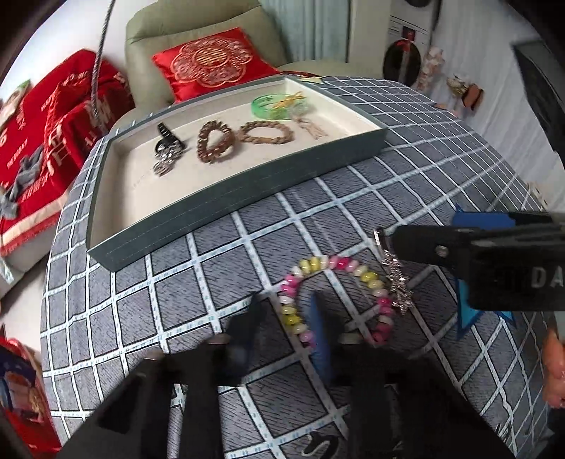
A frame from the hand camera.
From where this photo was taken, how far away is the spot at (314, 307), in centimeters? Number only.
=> 10.9
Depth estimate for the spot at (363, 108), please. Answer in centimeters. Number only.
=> 28.5
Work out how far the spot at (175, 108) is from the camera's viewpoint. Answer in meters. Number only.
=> 0.236
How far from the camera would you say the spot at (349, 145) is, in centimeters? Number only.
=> 17.4
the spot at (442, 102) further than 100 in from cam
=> No
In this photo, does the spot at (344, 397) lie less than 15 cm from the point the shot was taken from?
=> Yes
